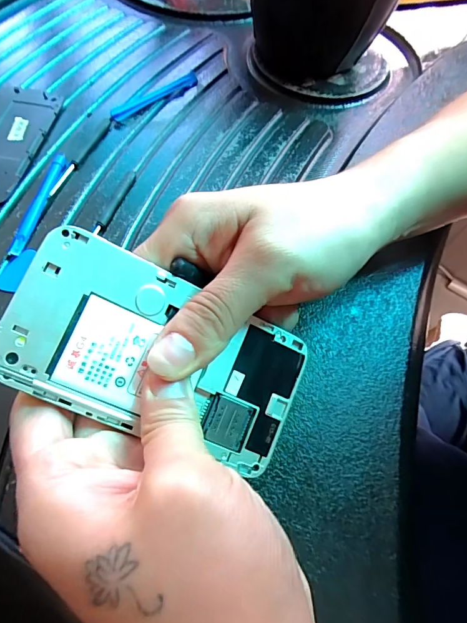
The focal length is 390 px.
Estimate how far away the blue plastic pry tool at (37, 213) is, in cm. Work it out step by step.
Edges: (63, 154), (10, 259)
True size parallel to the image plane ≈ 7.8 cm
Size in the image = √((63 - 10)² + (259 - 154)²) = 118 px
Distance = focal length × true size / size in the image = 390 × 7.8 / 118 = 25.8 cm
